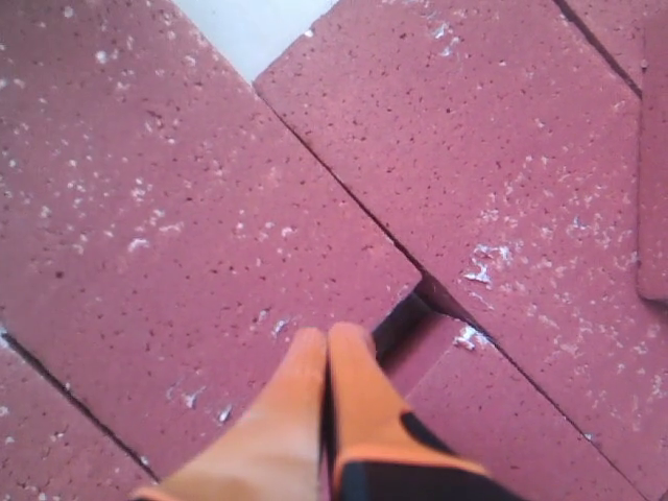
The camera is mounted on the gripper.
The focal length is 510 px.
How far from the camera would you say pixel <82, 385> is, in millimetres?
176 millimetres
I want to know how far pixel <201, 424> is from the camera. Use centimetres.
18.2 centimetres
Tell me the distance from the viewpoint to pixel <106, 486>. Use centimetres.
17.7 centimetres
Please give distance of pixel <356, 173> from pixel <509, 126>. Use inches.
2.6 inches
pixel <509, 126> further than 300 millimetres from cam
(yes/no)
no
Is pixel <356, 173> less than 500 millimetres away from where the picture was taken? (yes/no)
yes
